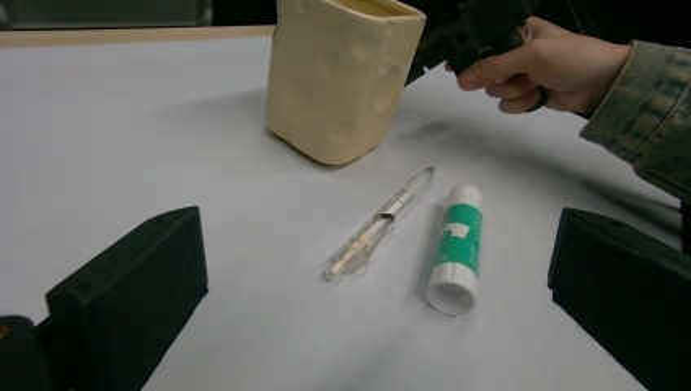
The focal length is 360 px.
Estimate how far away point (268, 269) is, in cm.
18.9
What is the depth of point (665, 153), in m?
0.273
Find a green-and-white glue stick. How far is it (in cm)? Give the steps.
Location: (455, 245)
Opposite edges: (436, 245), (478, 253)
Size in the image = √((478 − 436)² + (253 − 245)²) = 43 px
Physical size ≈ 2.3 cm
Distance from the camera = focal length × physical size / size in the image = 360 × 2.3 / 43 = 19.3 cm
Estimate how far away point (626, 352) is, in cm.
6.8
